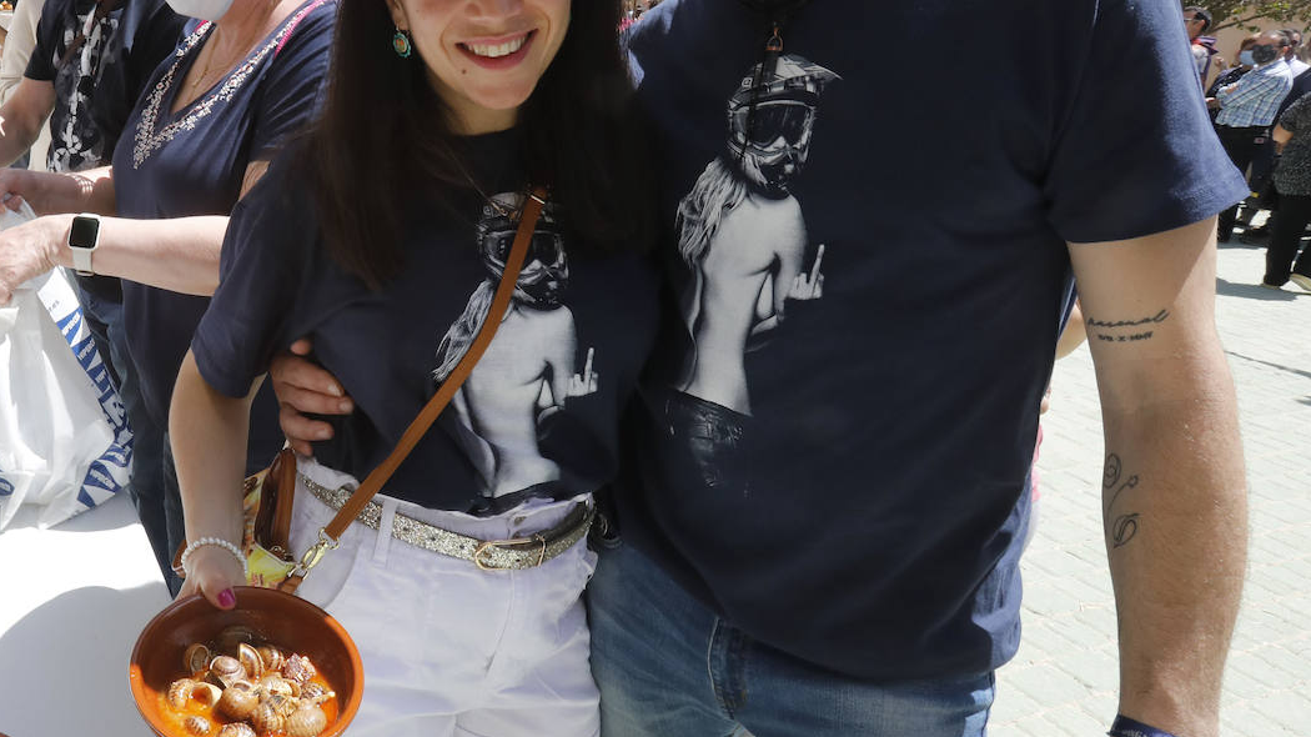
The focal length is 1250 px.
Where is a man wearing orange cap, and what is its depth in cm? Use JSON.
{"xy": [76, 54], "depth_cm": 190.2}
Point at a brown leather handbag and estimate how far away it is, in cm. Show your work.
Pixel: (284, 467)
Edge pixels: (250, 577), (545, 192)
Span in pixels = √((545 - 250)² + (577 - 192)²) = 485 px
Real span ≈ 42.1 cm
Distance = focal length · real span / span in pixels = 1250 · 42.1 / 485 = 108.5 cm
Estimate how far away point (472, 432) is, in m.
1.054
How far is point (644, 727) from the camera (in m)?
1.135
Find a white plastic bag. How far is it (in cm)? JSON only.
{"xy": [13, 384], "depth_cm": 122.1}
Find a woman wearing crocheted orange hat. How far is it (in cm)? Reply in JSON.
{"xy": [192, 95], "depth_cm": 146.5}
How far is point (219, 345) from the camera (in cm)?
110.3
